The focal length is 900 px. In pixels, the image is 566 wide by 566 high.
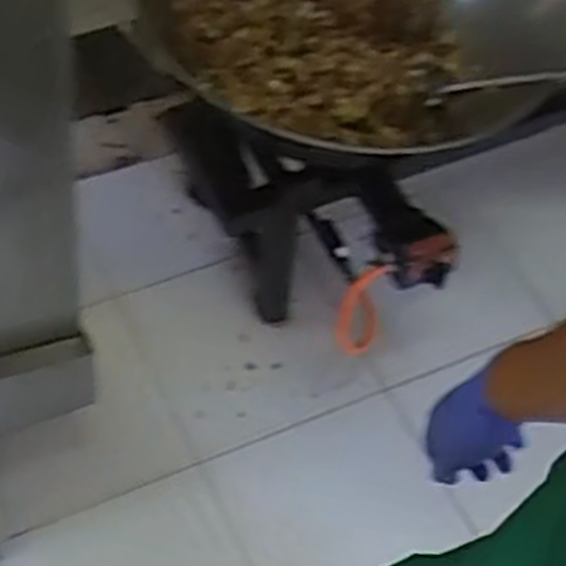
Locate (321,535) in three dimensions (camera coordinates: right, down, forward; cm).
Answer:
(6.9, 43.9, 154.0)

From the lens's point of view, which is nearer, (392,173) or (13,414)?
(13,414)

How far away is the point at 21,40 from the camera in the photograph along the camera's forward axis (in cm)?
151.5

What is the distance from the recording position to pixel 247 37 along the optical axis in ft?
4.748

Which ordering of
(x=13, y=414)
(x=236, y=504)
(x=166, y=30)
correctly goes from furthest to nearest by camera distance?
1. (x=236, y=504)
2. (x=166, y=30)
3. (x=13, y=414)

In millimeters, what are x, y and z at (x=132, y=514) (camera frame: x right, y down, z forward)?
(-260, 401, 1509)

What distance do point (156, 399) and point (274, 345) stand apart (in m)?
0.271

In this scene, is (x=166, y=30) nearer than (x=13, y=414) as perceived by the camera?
No

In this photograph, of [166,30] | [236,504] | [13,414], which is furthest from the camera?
[236,504]

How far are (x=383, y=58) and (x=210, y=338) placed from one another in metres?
0.578

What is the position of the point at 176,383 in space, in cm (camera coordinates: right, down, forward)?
(-19.7, 18.6, 164.8)

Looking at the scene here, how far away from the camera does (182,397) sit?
1637 mm

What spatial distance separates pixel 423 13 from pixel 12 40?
66.5cm

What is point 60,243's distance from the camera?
5.400 feet

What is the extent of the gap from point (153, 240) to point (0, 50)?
459mm

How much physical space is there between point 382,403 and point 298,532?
0.306 m

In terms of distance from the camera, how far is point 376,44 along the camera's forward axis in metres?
1.515

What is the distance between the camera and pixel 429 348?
5.638ft

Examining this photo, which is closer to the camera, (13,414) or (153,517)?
(13,414)

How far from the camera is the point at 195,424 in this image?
161.6 cm

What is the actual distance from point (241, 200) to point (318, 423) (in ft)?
1.404

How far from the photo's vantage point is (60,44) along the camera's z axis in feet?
5.131

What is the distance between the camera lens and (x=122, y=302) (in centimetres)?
169.1
